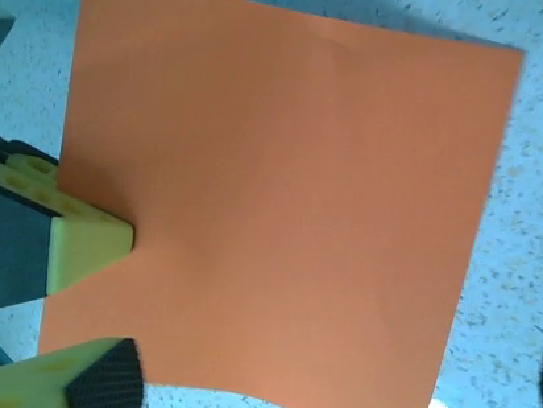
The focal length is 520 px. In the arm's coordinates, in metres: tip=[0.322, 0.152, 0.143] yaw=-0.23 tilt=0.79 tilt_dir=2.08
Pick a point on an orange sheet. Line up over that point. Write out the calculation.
Orange sheet: pixel (295, 160)
Where the gripper would land: (532, 282)
Error right in the image ≈ -0.101 m
Error up in the image ≈ 0.054 m
Image right, in the arm's axes = (cos(yaw), sin(yaw)) = (cos(-0.23), sin(-0.23)) = (0.974, -0.228)
Image up, in the arm's axes = (-sin(yaw), cos(yaw)) = (0.228, 0.974)
Move = error right · image right + error up · image up = -0.101 · (0.974, -0.228) + 0.054 · (0.228, 0.974) = (-0.086, 0.076) m
Goal = tip + move = (0.322, 0.152) + (-0.086, 0.076) = (0.236, 0.228) m
Length of the move = √((-0.086)² + 0.076²) = 0.115 m
Already lined up (within 0.02 m)? 0.115 ≥ 0.02, so no
